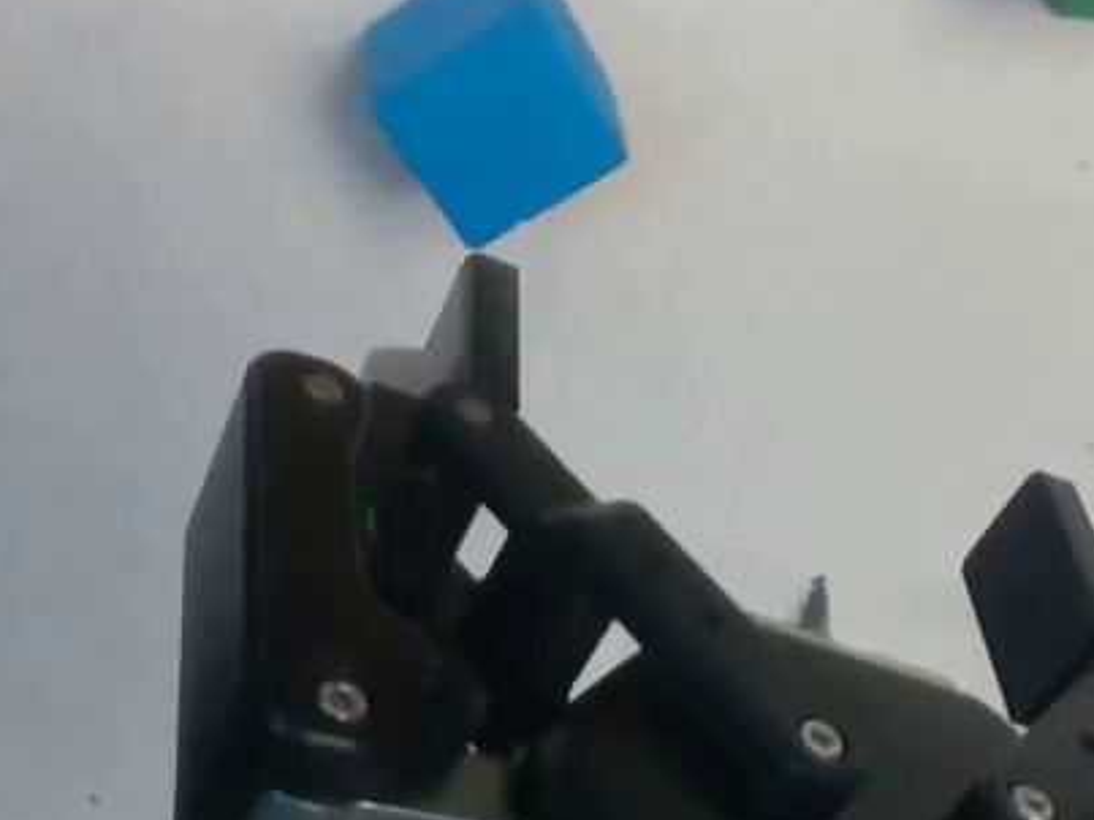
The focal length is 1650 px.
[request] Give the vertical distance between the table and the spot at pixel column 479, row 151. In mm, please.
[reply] 52 mm
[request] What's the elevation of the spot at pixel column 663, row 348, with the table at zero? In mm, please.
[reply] 0 mm
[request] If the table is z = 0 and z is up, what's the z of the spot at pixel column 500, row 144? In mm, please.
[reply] 52 mm
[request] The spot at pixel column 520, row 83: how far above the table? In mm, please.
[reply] 54 mm
